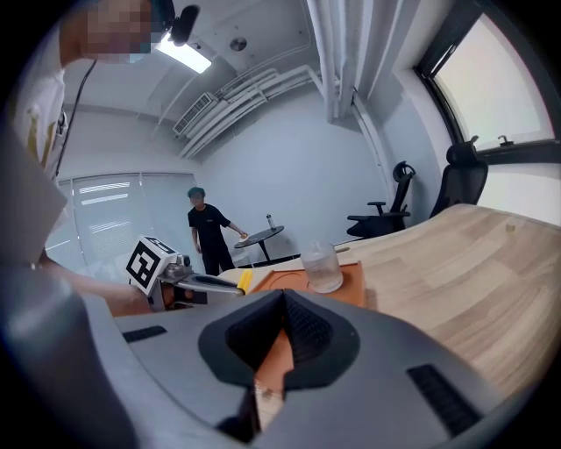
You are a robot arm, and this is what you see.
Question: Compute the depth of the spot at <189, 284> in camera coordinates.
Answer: 15.8 centimeters.

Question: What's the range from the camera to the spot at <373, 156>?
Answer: 136.4 centimeters.

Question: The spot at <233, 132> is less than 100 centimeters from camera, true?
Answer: No.

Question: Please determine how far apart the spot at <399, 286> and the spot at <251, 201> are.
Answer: 236.3 centimeters.

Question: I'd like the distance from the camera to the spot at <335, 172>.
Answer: 183.5 centimeters.

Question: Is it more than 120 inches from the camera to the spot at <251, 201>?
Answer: No.

